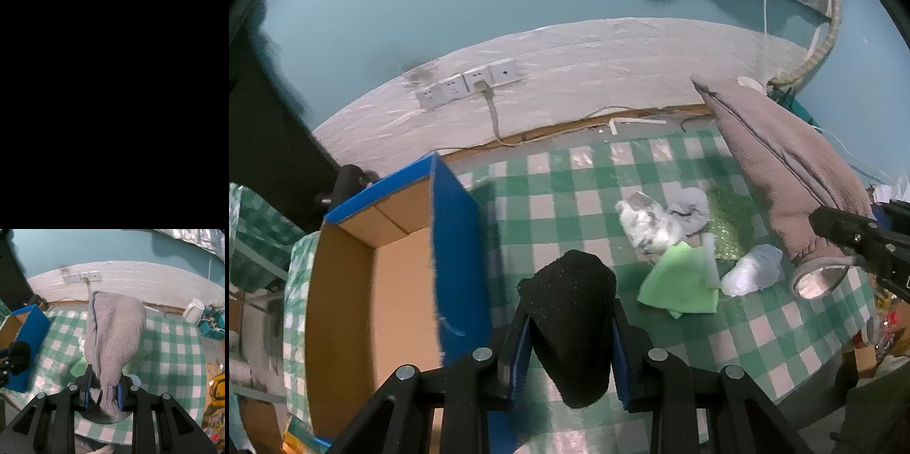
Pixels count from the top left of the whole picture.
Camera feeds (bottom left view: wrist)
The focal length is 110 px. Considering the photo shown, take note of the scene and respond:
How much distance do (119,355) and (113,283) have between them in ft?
2.754

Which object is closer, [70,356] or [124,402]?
[124,402]

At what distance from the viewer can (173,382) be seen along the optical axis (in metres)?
0.262

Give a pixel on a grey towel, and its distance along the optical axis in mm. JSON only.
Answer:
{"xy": [116, 333], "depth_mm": 109}

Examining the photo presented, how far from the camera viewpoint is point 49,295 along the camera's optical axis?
953 millimetres

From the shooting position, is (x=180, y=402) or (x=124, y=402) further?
(x=180, y=402)

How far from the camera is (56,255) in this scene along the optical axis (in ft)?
1.848

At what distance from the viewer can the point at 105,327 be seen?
112 mm

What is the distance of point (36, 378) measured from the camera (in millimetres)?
270

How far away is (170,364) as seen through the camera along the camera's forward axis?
0.957 ft

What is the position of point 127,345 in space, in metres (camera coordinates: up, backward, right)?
(-0.004, -0.104, 0.014)

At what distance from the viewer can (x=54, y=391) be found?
0.261 metres

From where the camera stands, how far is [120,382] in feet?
0.287

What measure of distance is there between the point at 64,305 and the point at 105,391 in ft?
3.802

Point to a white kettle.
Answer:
(193, 310)

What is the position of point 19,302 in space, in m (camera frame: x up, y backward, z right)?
(0.426, -0.750, -0.976)

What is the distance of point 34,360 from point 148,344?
39.6 cm

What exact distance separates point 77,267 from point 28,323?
0.670 meters

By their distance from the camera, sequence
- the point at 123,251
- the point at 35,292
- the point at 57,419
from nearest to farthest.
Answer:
the point at 57,419, the point at 123,251, the point at 35,292
